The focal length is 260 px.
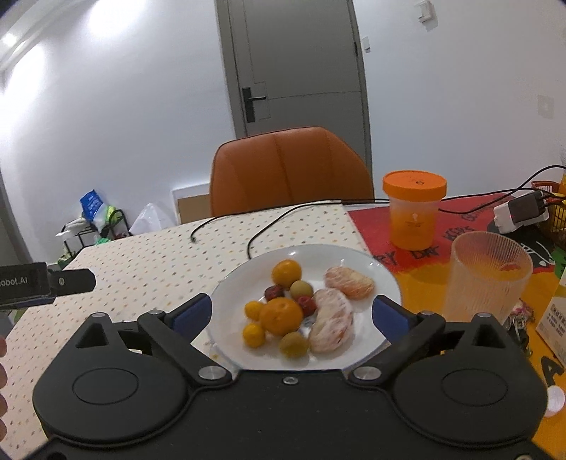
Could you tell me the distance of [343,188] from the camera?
75.6 centimetres

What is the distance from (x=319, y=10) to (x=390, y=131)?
37.74 inches

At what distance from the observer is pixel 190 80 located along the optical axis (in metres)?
1.417

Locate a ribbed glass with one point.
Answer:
[488,272]

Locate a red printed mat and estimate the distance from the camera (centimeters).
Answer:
(375, 226), 47.0 centimeters

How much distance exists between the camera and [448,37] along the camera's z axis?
59.9cm

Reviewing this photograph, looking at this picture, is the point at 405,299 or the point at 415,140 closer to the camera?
the point at 405,299

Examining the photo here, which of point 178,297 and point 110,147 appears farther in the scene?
point 110,147

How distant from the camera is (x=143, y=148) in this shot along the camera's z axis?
5.170 ft

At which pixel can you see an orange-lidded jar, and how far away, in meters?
[414, 212], 0.354 meters

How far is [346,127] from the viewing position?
1627mm

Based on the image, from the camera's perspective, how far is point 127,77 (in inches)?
52.55

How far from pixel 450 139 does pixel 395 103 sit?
48.9 cm

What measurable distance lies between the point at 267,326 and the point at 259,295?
0.070 metres

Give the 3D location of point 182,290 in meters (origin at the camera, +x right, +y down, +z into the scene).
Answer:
(-0.162, 0.084, 0.364)

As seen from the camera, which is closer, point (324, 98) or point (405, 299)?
point (405, 299)

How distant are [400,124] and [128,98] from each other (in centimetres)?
174.8

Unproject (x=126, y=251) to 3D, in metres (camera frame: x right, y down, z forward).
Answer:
(-0.370, 0.039, 0.512)

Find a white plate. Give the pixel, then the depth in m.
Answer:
(386, 280), 0.277 m

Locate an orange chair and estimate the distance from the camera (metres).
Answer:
(290, 170), 0.753 metres

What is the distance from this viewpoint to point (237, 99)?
4.931 ft

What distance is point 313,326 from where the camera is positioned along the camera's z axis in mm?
261
